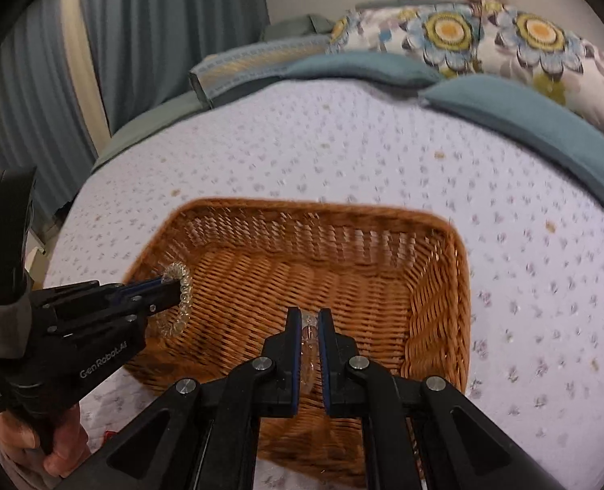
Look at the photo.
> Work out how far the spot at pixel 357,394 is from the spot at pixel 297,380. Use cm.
2.0 centimetres.
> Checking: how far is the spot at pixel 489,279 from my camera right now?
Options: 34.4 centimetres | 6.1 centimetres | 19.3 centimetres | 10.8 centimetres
19.3 centimetres
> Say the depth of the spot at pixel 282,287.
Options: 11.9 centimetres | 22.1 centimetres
22.1 centimetres
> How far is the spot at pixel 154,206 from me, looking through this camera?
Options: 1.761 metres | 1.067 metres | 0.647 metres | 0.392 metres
0.392 metres
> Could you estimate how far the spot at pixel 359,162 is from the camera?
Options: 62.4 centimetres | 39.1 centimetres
39.1 centimetres
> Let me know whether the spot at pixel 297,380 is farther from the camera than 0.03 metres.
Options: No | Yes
Yes
